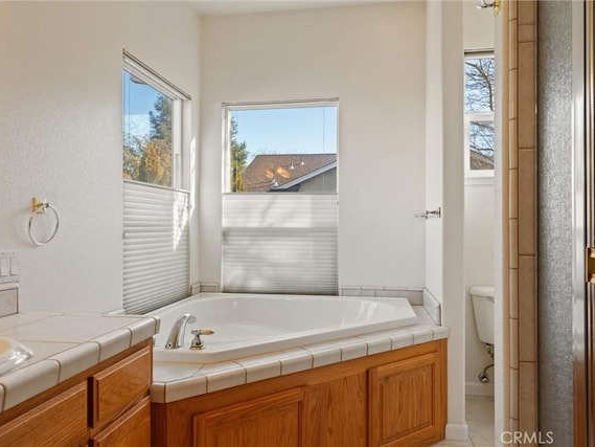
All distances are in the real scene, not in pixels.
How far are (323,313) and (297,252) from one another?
0.53 m

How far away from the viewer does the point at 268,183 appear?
329cm

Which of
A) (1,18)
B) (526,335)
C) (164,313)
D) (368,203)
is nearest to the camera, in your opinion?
(526,335)

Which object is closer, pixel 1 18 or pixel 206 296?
pixel 1 18

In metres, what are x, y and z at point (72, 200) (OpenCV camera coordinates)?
(-1.02, -0.10, 1.87)

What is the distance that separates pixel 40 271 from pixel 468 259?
2625mm

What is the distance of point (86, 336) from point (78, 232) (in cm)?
93

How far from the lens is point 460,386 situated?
7.69 ft

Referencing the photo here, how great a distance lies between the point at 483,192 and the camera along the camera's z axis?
9.66 ft

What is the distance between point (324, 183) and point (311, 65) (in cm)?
92

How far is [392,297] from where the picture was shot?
302 cm

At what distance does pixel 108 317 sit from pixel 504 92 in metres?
1.43

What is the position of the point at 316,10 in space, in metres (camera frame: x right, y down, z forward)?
(0.15, -1.64, 3.19)

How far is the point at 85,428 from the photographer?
1025mm

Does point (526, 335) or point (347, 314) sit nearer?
point (526, 335)

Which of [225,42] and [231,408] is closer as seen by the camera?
[231,408]

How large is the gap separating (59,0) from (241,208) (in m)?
1.82

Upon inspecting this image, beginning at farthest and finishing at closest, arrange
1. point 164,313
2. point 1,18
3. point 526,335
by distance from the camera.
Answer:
point 164,313, point 1,18, point 526,335

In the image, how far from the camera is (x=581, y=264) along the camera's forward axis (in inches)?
37.7

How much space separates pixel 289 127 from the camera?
329 centimetres

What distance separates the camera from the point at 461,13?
2.34 m

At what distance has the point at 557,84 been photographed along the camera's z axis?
107cm

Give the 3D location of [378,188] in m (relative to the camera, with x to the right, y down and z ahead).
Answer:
(0.60, -0.26, 3.11)
